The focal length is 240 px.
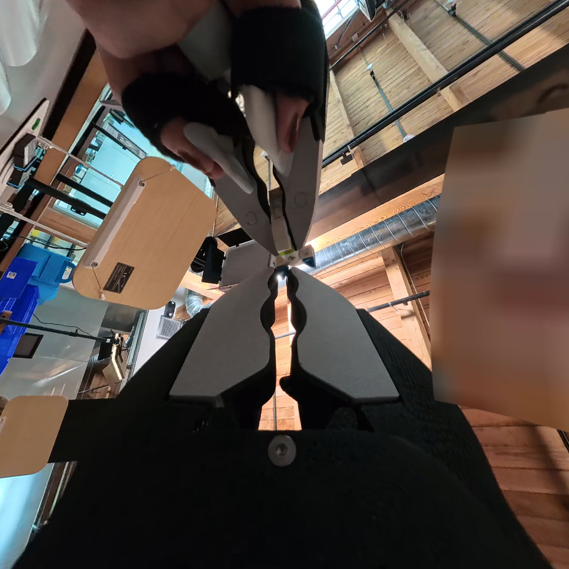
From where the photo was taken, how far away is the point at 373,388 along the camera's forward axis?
0.066 metres

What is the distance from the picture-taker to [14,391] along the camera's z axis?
2.668m

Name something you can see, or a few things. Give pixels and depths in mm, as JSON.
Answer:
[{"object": "small blue plate", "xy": [308, 260], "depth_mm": 139}]

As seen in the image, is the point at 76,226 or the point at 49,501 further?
the point at 49,501

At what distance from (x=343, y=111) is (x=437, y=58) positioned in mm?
1464

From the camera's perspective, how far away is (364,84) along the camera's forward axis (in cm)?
441.9

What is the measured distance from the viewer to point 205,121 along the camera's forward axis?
0.102 meters

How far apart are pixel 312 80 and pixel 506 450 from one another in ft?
8.753

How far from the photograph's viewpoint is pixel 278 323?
3530 mm

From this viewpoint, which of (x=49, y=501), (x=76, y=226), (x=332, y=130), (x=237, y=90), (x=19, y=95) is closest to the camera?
(x=237, y=90)

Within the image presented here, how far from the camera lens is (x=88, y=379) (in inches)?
132.09

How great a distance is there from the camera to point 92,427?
1.290 metres

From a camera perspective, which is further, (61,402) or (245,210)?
(61,402)

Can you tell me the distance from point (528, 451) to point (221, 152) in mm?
2670

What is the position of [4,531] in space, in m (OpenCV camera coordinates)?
(-2.703, 2.385, 2.305)

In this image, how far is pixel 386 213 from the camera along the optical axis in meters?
2.445

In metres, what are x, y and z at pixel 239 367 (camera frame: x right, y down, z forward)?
(-0.014, 0.025, 0.072)
